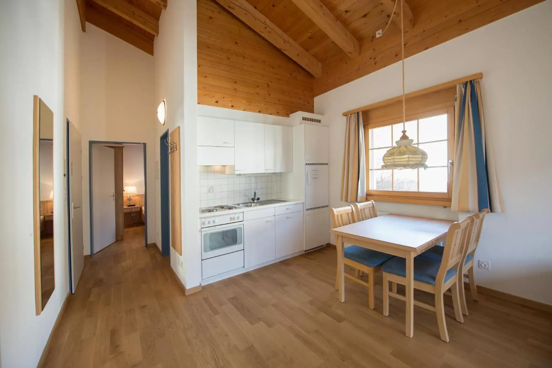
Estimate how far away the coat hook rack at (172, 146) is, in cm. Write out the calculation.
Edge pixels: (169, 138), (172, 152)
Physical size ≈ 20.4 cm
Size in the image = sqrt((172 - 169)^2 + (152 - 138)^2) = 14 px
Focal length ≈ 230 px
Depth = focal length * physical size / size in the image = 230 * 20.4 / 14 = 335.1 cm
